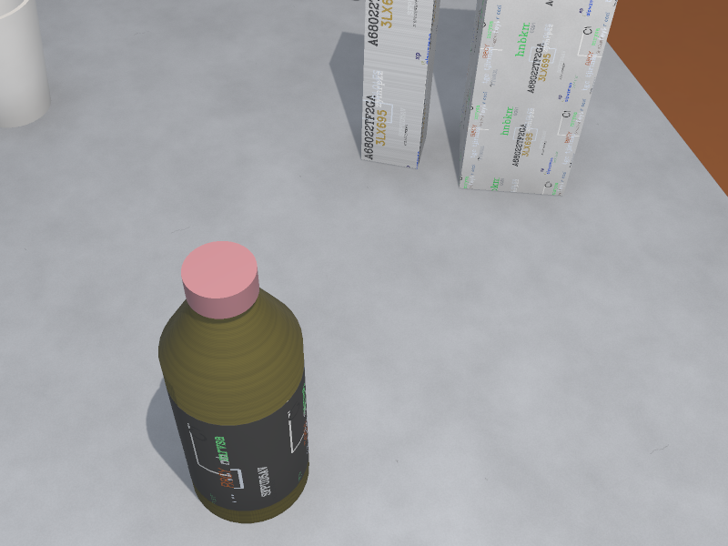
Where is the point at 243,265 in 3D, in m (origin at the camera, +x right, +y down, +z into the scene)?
(-0.048, -0.003, 0.345)

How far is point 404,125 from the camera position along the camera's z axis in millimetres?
598

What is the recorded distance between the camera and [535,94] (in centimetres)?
54.7

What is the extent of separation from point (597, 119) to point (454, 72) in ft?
0.394

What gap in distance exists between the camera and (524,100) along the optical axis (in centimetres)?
55.2

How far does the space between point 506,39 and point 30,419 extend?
352mm

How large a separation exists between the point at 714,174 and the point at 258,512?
1.551 meters

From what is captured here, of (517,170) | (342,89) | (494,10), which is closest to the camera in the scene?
(494,10)

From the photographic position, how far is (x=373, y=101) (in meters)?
0.589

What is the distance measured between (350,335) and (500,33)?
202 mm

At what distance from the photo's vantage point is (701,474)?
0.474 m

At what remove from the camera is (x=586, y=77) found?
535 millimetres

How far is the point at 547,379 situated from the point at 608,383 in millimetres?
36

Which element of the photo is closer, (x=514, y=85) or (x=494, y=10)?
(x=494, y=10)

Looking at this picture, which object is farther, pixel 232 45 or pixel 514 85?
pixel 232 45

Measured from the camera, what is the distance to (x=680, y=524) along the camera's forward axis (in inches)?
17.92

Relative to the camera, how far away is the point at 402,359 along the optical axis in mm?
519

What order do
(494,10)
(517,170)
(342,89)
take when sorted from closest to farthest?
(494,10) < (517,170) < (342,89)

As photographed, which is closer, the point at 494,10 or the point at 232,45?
the point at 494,10

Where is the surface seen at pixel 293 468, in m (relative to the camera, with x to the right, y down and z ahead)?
(-0.035, 0.097, 0.431)

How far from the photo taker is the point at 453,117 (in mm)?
665

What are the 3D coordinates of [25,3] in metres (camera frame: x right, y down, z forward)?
(-0.227, -0.182, 0.584)

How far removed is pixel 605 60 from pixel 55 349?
48.6 centimetres
